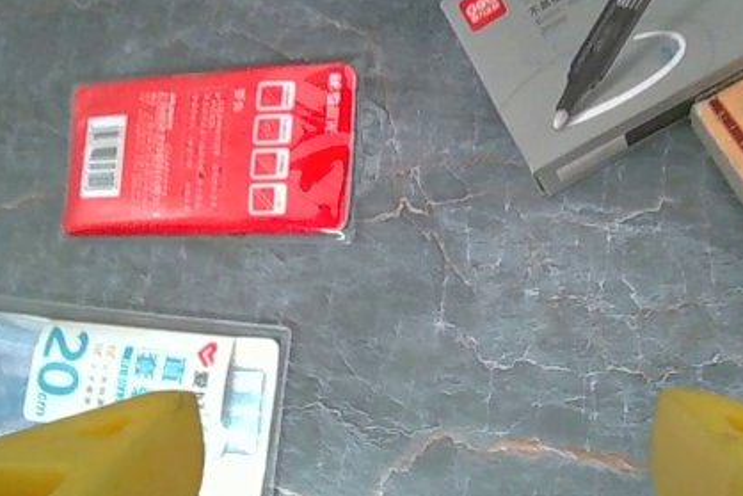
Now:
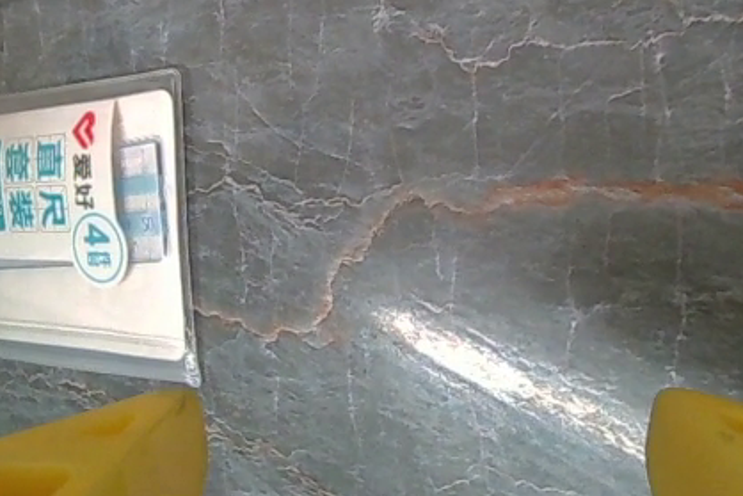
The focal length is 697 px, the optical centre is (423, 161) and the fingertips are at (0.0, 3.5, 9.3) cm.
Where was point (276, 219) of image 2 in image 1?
[350, 435]
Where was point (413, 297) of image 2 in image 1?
out of view
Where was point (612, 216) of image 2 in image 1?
[561, 466]
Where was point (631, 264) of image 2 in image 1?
[570, 495]
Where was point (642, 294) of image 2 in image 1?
out of view
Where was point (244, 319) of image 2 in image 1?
out of view
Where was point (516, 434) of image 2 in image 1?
out of view
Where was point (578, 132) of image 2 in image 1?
[547, 415]
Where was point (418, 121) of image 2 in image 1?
[455, 391]
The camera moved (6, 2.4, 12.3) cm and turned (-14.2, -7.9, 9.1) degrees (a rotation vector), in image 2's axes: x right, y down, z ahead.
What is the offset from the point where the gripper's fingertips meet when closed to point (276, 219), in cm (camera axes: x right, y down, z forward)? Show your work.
In image 1: (350, 435)
Lens distortion: small
Corrected for the turn = (350, 435) rotated by (14.2, 7.9, -9.1) degrees = (476, 250)
Parallax in x = 476 - 276 = 200 px
Pixels from centre = 476 - 423 = 53 px
Depth = (focal length · move right - pixels from centre · move ahead) / parallax = (697 · 6 - 53 · 12.3) / 200 = (4182 - 651.9) / 200 = 3530.1 / 200 = 17.7 cm
Right of the camera = (x - centre x) · depth / focal length = (276 - 423) · 17.7 / 697 = -3.7 cm
Down from the camera = (y - centre y) · depth / focal length = (219 - 161) · 17.7 / 697 = 1.5 cm
From the fingertips = (right, down, depth) - fingertips = (-3.7, 1.5, 17.7) - (0.0, 3.5, 9.3) = (-3.7, -2.0, 8.4) cm
Between the fingers? no
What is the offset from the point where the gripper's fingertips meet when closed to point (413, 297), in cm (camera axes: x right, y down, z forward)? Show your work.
In image 1: out of view, so can't triangulate
Depth by eye ≈ 15.8 cm
Right of the camera = (x - centre x) · depth / focal length = (413 - 423) · 15.8 / 697 = -0.2 cm
Down from the camera = (y - centre y) · depth / focal length = (297 - 161) · 15.8 / 697 = 3.1 cm
From the fingertips = (right, down, depth) - fingertips = (-0.2, 3.1, 15.8) - (0.0, 3.5, 9.3) = (-0.2, -0.4, 6.5) cm
Between the fingers? no
